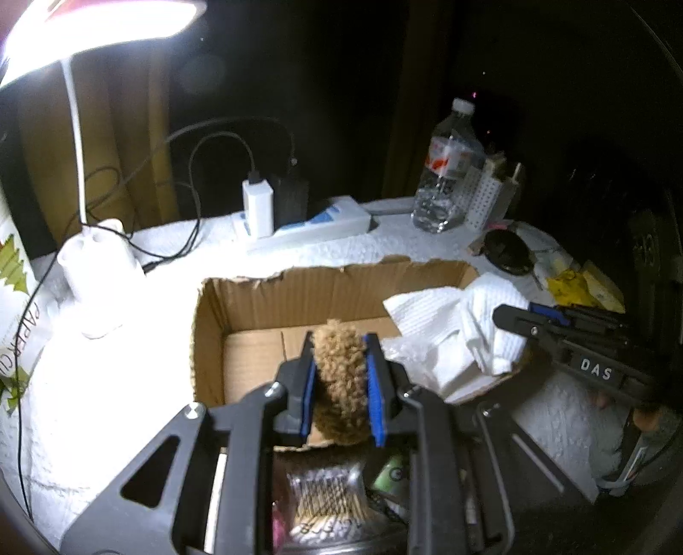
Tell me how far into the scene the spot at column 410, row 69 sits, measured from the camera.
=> That's 25.9 in.
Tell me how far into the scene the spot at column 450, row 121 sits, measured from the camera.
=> That's 12.0 in.
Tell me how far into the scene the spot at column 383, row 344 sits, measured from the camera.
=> That's 8.2 in.
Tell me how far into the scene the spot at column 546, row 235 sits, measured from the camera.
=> That's 16.6 in.
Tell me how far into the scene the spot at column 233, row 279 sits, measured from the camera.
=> That's 7.4 in.
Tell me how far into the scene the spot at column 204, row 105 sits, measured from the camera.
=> That's 13.6 in.
